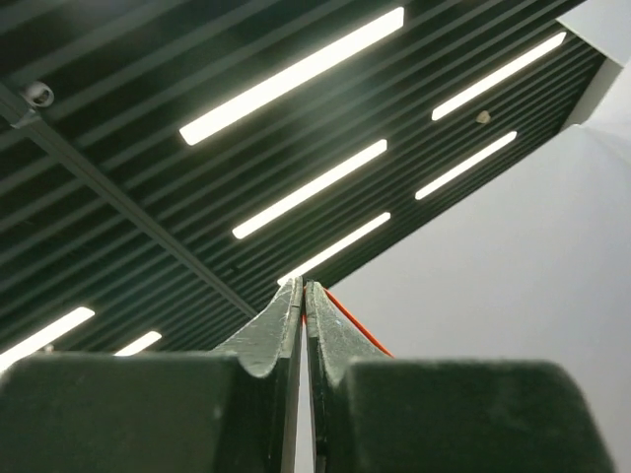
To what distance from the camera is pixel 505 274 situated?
2.334 ft

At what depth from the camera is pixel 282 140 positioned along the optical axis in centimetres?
244.0

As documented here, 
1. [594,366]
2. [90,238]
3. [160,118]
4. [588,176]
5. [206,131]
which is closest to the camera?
[594,366]

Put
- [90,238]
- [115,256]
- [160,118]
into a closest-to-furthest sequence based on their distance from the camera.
[160,118] → [90,238] → [115,256]

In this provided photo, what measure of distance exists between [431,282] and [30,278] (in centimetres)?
238.2

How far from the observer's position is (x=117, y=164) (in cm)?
198.3

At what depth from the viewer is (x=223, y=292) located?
9.962ft

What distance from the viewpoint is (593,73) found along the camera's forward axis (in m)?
3.367

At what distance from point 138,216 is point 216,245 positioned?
2.086 feet

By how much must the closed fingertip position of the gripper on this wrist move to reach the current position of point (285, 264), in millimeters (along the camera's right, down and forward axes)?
(-187, 188, 3121)

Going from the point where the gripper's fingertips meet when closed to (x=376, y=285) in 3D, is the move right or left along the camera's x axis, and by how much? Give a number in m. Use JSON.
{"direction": "right", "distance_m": 0.134}

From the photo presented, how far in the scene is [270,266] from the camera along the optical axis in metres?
3.212

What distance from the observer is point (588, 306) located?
66.3 cm

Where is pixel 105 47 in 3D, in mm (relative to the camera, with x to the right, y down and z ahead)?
(-842, -799, 1587)

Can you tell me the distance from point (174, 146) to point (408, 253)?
1.729 m

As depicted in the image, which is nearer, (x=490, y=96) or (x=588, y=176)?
(x=588, y=176)

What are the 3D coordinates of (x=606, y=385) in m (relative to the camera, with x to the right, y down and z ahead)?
(0.479, 0.233, 0.612)

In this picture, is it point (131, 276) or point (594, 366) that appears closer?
point (594, 366)

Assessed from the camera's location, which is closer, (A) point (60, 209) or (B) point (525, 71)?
(A) point (60, 209)

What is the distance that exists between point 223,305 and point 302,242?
32.65 inches

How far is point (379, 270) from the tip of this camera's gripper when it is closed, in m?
0.630

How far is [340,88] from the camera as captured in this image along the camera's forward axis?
7.776ft

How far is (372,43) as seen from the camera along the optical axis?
7.287ft

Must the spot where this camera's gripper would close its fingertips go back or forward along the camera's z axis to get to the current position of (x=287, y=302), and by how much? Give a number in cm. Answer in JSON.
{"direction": "back", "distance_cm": 3.6}

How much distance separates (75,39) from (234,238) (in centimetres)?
156.2

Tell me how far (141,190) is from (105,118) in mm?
508

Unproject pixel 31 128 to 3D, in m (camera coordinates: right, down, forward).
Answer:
(-1.219, -0.491, 1.682)
